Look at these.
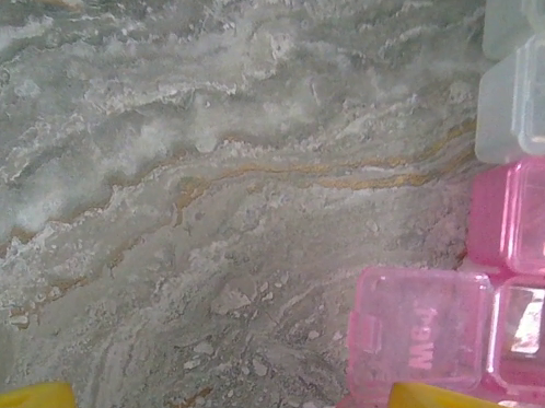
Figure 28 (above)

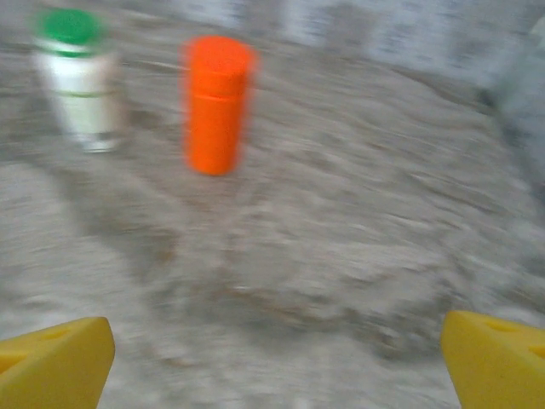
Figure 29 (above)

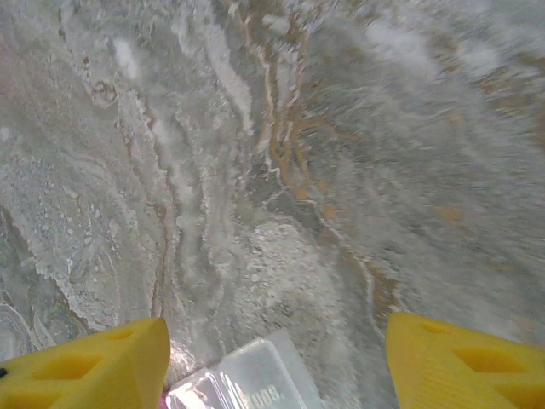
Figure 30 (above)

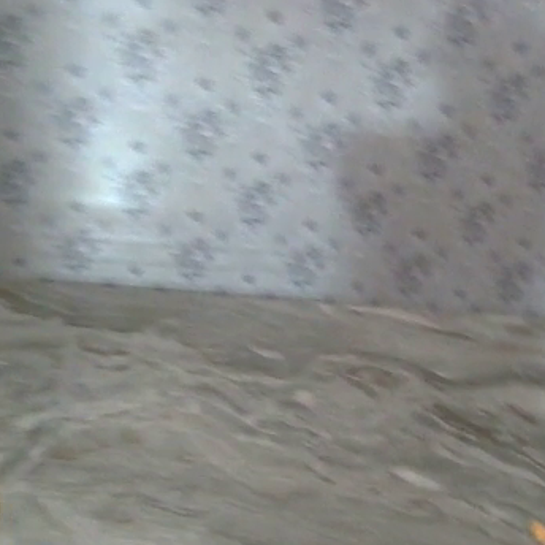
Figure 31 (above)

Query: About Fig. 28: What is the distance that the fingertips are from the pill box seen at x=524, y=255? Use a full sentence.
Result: The Euclidean distance from the gripper fingertips to the pill box seen at x=524, y=255 is 7.8 cm.
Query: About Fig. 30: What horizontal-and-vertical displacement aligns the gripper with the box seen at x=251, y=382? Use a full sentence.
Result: To aim the arm at the box seen at x=251, y=382, jog it 1.1 cm left and 6.8 cm down.
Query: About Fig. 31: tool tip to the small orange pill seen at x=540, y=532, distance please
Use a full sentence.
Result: Measured from the fingertips, the small orange pill seen at x=540, y=532 is 36.8 cm away.
